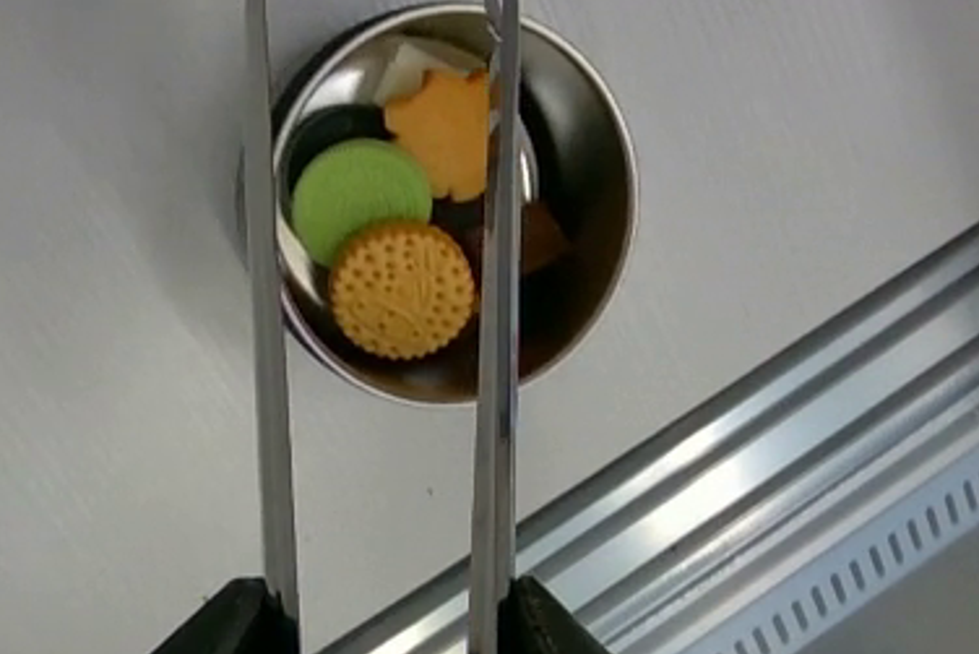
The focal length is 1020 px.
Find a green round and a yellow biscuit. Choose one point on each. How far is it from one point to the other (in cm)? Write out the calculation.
Green round: at (360, 196), depth ~ 32.3 cm
Yellow biscuit: at (402, 290), depth ~ 33.1 cm
Gap across the image ~ 3.1 cm
Depth gap = 33.1 - 32.3 = 0.8 cm
Distance = sqrt(gap across the image**2 + depth gap**2) = sqrt(3.1**2 + 0.8**2) = 3.2 cm
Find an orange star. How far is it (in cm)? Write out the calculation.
Position in the image: (443, 126)
Opposite edges: (436, 69), (436, 196)
Apparent size = 196 - 69 = 127 px
Actual size ~ 4.0 cm
Distance = focal length * actual size / apparent size = 1020 * 4.0 / 127 = 32.1 cm
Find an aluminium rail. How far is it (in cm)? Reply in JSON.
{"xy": [756, 522], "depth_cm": 44.2}
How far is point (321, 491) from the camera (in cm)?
38.4
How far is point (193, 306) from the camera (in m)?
0.35
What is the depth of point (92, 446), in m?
0.36
